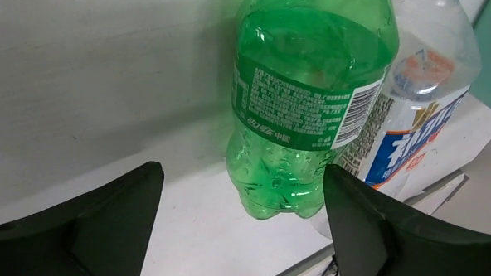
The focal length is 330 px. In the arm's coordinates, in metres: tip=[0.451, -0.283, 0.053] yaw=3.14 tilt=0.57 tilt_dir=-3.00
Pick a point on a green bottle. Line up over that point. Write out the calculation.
Green bottle: at (318, 39)
Going straight down, the gripper lands at: (229, 155)
Gap right in the image ~ 0.028 m
Gap up in the image ~ 0.062 m
Image right, in the arm's axes = (cos(yaw), sin(yaw)) = (cos(3.14), sin(3.14)) = (-1.000, 0.002)
Image up, in the arm's axes = (-sin(yaw), cos(yaw)) = (-0.002, -1.000)
Move = gap right * image right + gap up * image up = 0.028 * (-1.000, 0.002) + 0.062 * (-0.002, -1.000) = (-0.028, -0.062) m
Goal = tip + move = (0.451, -0.283) + (-0.028, -0.062) = (0.423, -0.345) m
Distance to move = sqrt((-0.028)**2 + (-0.062)**2) = 0.068 m
Lined up already (within 0.02 m)? 0.068 >= 0.02, so no
